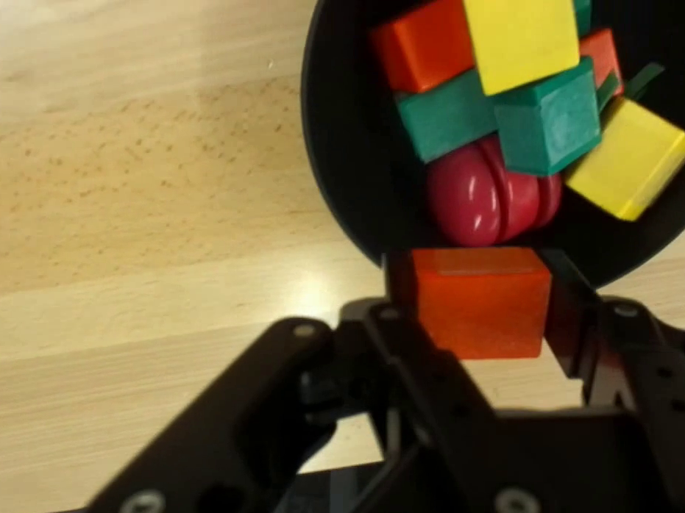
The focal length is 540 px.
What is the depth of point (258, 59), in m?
0.242
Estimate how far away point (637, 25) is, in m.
0.237
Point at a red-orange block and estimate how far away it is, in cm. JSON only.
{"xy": [485, 320], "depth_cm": 15.0}
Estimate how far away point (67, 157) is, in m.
0.256
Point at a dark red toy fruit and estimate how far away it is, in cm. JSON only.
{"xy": [470, 195], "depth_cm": 22.8}
